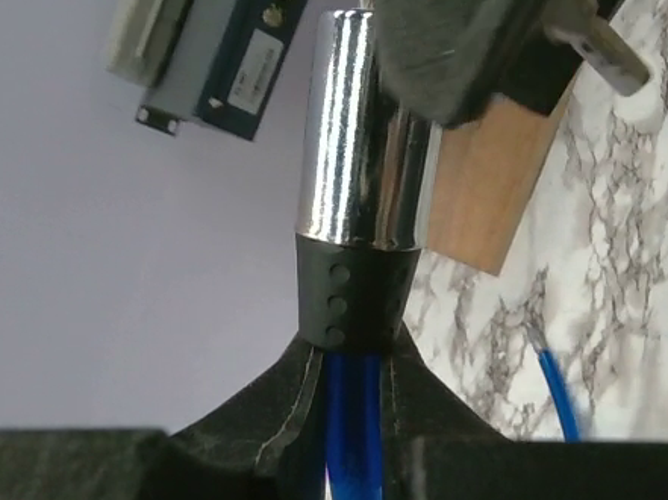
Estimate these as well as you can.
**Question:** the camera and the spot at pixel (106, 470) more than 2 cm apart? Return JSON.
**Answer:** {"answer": true}

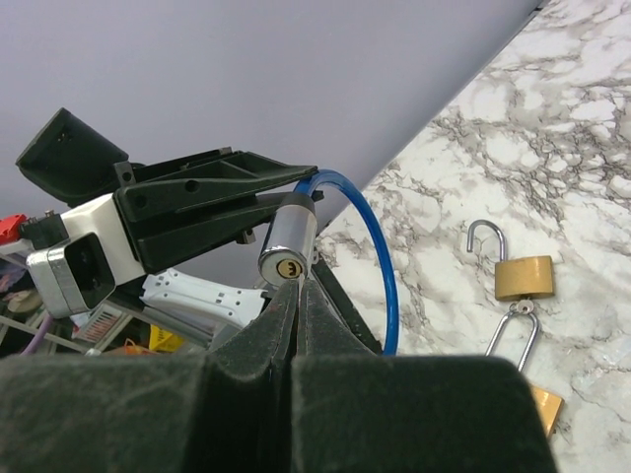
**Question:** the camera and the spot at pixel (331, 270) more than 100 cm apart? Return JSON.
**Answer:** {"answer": false}

